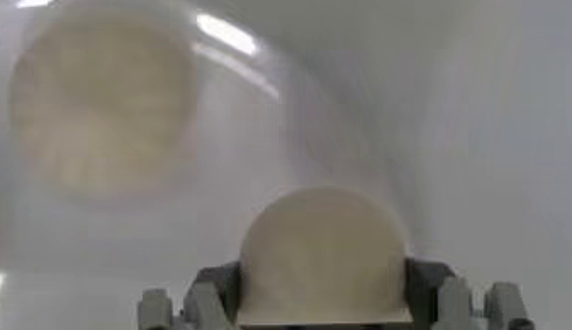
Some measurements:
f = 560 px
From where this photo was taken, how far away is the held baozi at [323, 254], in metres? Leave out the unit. 0.227
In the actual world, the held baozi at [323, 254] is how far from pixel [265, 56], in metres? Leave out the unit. 0.106
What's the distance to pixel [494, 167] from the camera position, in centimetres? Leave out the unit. 32.8
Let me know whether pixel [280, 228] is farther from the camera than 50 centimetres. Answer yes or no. No.
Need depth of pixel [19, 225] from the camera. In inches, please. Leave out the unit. 10.7
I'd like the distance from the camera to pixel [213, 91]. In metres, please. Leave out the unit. 0.282
